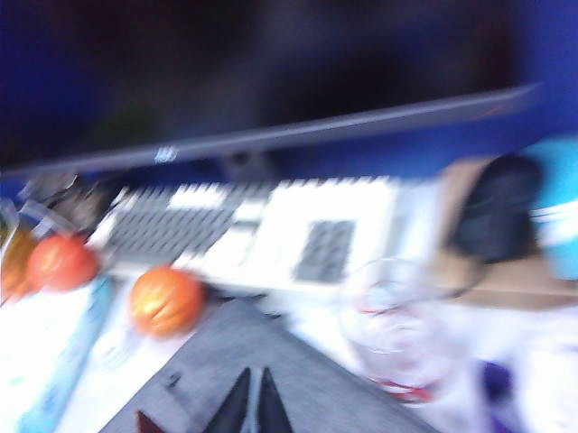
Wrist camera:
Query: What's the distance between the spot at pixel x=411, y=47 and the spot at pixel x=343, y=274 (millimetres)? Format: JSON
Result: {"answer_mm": 207}
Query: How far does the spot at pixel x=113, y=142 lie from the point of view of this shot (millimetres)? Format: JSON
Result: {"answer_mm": 415}
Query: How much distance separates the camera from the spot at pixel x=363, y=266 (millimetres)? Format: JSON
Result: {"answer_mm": 380}
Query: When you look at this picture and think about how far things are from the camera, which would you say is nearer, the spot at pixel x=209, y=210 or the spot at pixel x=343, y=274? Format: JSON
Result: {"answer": "spot at pixel x=343, y=274"}
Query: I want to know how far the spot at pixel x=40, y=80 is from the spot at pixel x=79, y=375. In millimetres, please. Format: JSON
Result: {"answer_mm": 313}
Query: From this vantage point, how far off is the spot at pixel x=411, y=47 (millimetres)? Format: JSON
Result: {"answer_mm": 257}
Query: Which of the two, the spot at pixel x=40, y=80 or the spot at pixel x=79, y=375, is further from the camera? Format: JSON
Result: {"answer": "spot at pixel x=79, y=375"}
